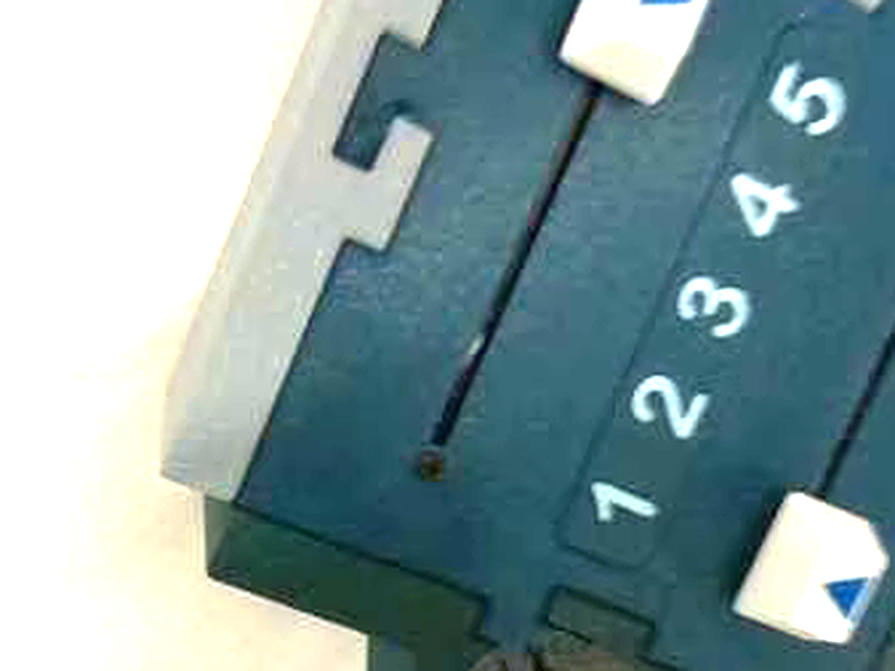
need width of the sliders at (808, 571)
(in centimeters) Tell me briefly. Approximately 1.9 centimeters.
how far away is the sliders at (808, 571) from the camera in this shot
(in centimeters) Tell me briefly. It's 16.5 centimeters away.
